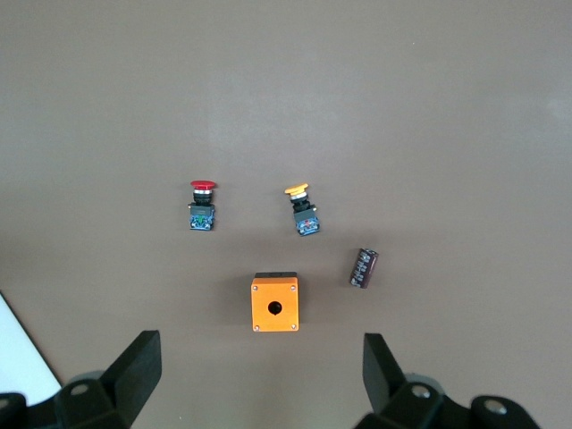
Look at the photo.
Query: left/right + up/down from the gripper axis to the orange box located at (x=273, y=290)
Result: You'd move 0.9 centimeters left and 9.7 centimeters down.
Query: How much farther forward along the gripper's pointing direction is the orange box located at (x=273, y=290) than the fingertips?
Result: 36.1 centimeters forward.
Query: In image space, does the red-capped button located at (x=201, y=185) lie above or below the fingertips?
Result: In the picture, the red-capped button located at (x=201, y=185) is above the fingertips.
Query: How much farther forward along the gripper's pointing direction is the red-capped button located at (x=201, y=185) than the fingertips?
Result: 39.4 centimeters forward.
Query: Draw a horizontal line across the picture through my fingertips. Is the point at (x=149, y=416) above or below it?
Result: The point at (x=149, y=416) appears below the fingertips in the picture.
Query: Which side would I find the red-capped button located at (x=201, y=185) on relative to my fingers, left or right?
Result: It's left for the red-capped button located at (x=201, y=185).
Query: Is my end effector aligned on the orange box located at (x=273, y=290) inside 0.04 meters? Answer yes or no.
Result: No
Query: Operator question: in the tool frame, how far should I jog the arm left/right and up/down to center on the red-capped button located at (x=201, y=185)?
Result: Go 12.2 centimeters left and 6.3 centimeters up.
